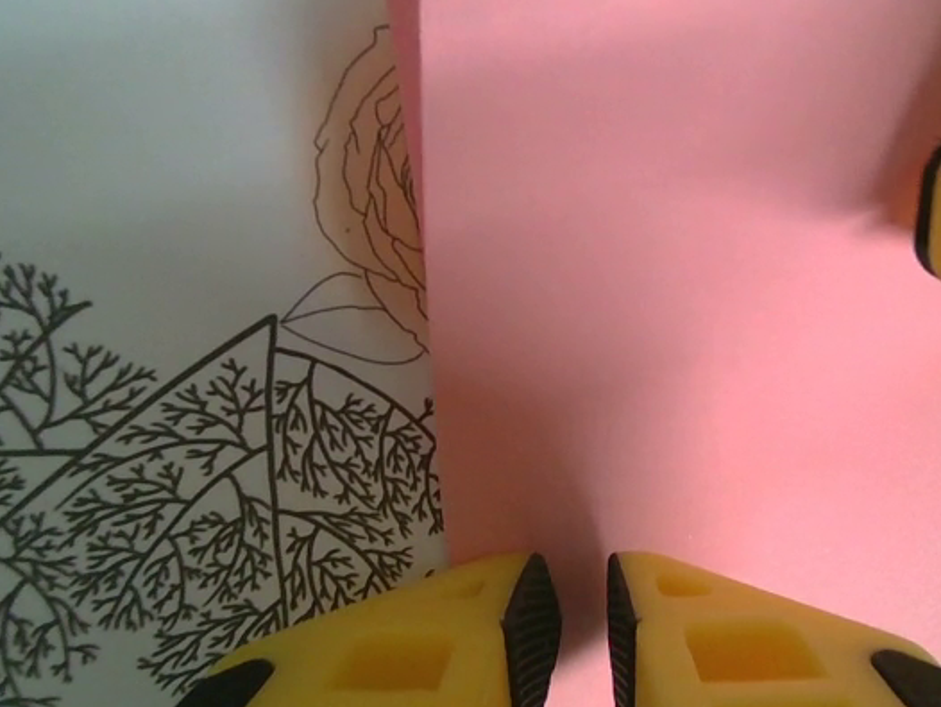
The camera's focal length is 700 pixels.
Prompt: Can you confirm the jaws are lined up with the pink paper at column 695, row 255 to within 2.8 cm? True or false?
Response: false

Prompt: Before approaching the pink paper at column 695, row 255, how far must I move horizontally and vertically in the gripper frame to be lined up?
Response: right 1.6 cm / up 4.1 cm

